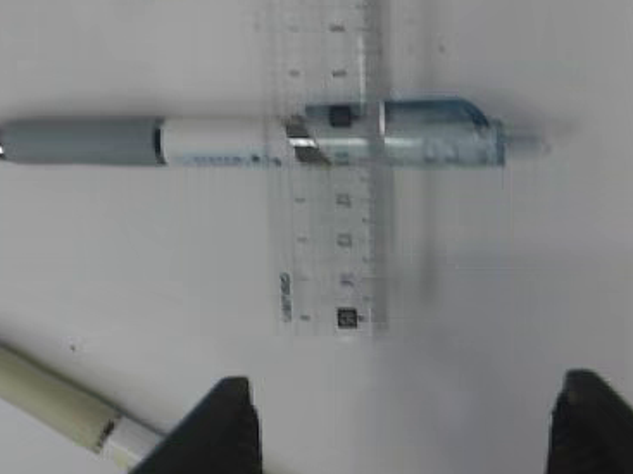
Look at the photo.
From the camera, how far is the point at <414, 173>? About 21.3 cm.
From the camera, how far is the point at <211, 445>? About 9.7 cm.
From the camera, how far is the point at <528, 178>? About 20.7 cm.
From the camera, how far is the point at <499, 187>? About 20.9 cm.
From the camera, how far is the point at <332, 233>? About 21.9 cm.
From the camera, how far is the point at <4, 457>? About 25.3 cm.
